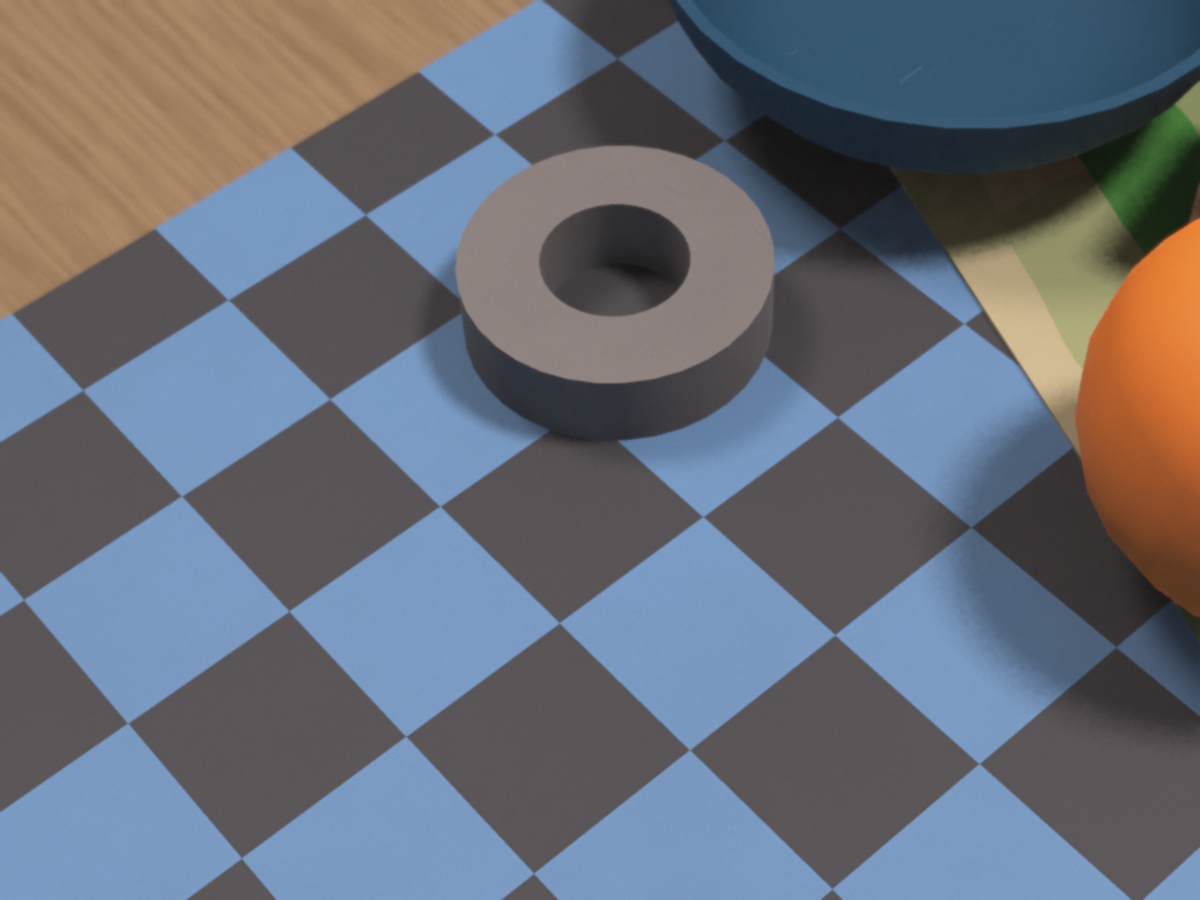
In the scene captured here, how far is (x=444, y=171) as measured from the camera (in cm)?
49.9

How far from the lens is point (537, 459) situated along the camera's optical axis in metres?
0.448

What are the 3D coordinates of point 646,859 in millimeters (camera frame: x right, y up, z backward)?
(8, -74, -391)

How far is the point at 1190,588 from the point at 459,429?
154 millimetres

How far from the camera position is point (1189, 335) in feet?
1.217

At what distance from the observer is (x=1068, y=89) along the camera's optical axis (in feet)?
1.641

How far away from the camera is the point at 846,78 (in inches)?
19.90

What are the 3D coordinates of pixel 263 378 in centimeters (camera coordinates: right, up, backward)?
(-7.2, 1.5, -46.4)

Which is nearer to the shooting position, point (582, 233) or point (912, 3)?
point (582, 233)

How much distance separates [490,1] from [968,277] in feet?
4.875

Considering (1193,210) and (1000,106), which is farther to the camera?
(1000,106)

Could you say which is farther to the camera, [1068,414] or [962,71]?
[962,71]

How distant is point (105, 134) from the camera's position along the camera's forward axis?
1.820m

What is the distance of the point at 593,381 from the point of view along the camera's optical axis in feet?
1.427

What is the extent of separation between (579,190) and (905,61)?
0.306ft

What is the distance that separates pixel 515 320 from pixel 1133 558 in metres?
0.134

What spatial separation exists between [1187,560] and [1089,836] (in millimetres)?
54

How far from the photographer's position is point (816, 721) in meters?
0.407

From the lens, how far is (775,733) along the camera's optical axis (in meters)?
0.406

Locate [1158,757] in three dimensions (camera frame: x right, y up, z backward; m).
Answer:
(0.103, -0.057, -0.400)

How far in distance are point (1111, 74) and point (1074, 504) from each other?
119 mm
